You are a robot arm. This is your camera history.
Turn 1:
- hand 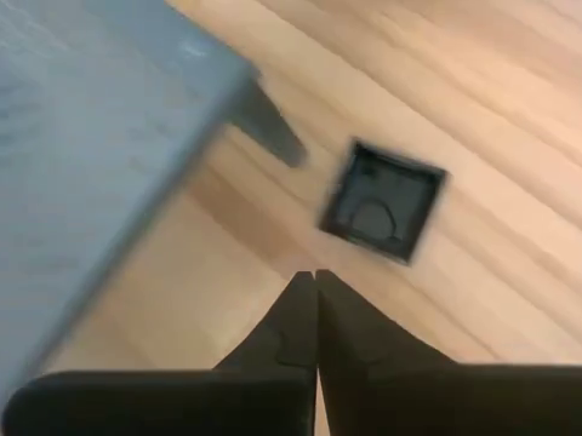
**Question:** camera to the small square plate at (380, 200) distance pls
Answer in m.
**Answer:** 0.255m

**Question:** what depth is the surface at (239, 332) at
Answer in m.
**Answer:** 0.272m

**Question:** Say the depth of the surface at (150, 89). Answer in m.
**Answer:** 0.141m

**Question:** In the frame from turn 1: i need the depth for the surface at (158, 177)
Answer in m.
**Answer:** 0.141m

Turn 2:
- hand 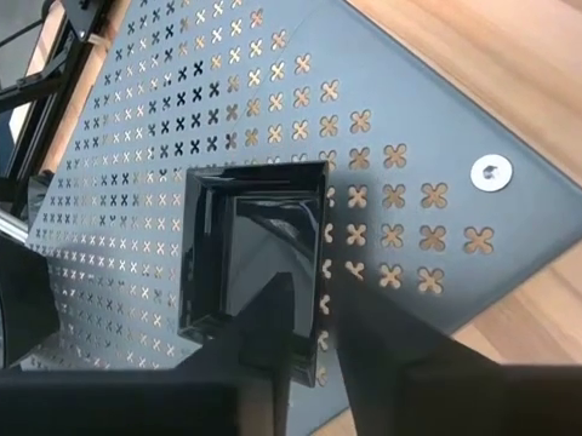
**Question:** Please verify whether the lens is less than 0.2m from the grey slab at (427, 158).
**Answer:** Yes

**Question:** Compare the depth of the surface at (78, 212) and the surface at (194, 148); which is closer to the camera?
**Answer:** The surface at (194, 148)

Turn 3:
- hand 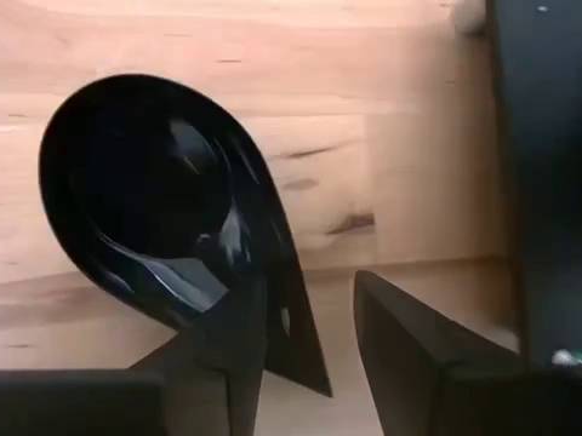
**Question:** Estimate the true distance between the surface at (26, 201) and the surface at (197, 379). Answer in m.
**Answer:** 0.091m

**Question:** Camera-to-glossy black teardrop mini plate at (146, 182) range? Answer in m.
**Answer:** 0.106m

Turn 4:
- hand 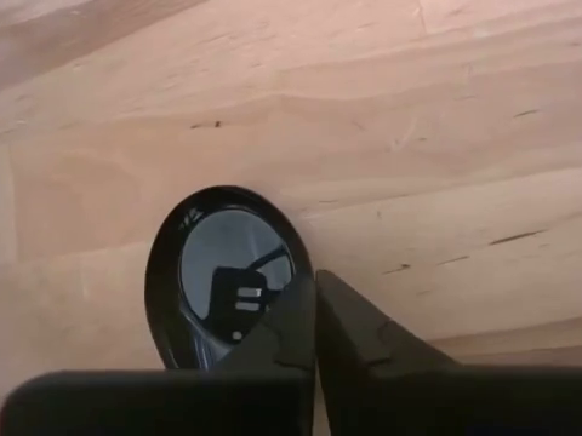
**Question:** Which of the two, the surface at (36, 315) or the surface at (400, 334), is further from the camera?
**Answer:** The surface at (36, 315)

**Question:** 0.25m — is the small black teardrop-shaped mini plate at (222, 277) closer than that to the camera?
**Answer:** Yes

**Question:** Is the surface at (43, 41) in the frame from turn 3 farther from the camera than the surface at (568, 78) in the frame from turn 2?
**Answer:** No

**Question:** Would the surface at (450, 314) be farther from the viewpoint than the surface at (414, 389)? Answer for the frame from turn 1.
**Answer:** Yes

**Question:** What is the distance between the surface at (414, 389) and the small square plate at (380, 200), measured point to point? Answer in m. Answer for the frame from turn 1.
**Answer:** 0.214m

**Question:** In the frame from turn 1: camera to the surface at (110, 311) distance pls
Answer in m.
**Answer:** 0.296m

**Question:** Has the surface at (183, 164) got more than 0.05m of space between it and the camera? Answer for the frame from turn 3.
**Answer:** Yes

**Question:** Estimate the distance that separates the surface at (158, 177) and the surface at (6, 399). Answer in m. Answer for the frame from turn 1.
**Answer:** 0.108m

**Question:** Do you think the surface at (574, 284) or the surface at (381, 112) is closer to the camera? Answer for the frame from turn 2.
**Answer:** The surface at (381, 112)

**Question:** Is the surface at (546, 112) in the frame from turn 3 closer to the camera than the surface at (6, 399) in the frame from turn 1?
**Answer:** Yes

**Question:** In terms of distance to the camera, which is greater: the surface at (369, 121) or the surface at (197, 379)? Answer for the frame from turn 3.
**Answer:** The surface at (369, 121)

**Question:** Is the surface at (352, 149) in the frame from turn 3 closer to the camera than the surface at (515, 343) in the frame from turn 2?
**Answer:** Yes

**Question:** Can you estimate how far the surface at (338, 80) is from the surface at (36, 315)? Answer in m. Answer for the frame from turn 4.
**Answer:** 0.132m

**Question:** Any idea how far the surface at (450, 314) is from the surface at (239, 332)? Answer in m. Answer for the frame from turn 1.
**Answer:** 0.138m

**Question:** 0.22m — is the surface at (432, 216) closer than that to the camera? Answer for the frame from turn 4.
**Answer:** Yes

